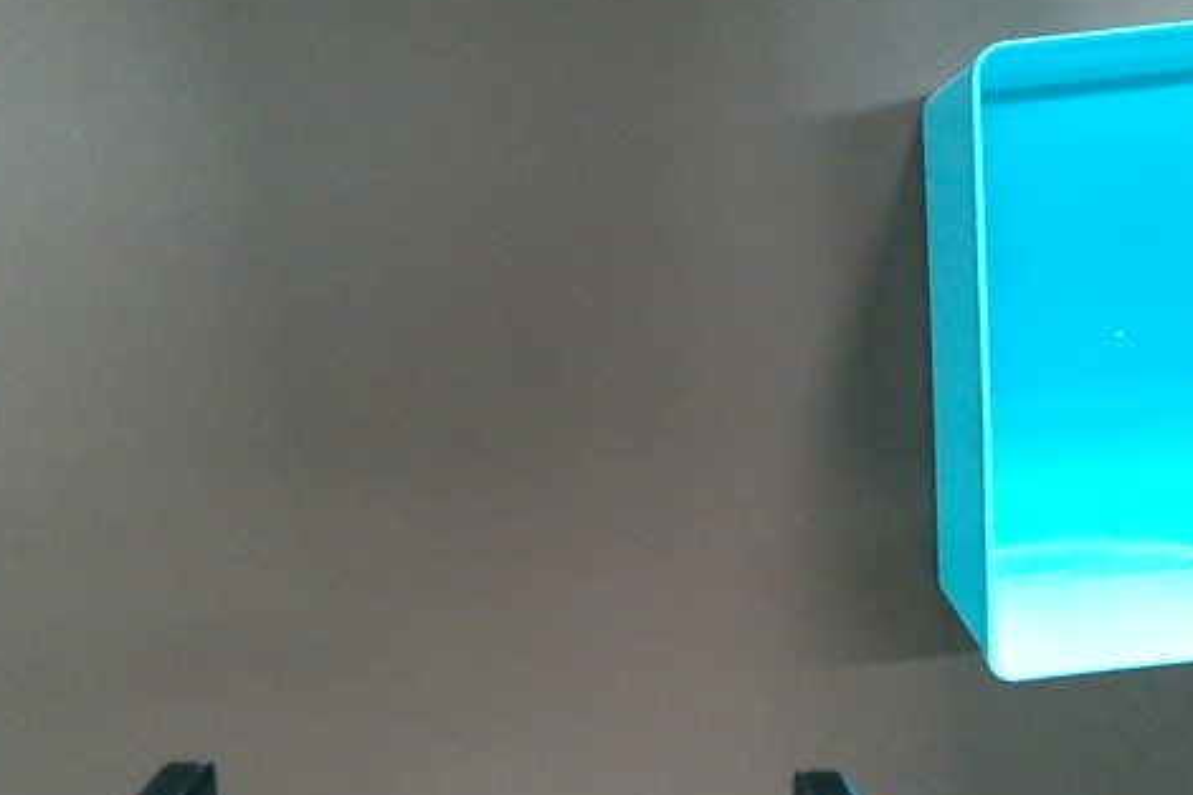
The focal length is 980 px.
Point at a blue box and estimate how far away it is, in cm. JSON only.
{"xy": [1156, 198], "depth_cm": 55.9}
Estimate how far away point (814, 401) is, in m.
0.585
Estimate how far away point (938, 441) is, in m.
0.578
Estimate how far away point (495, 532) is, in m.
0.601
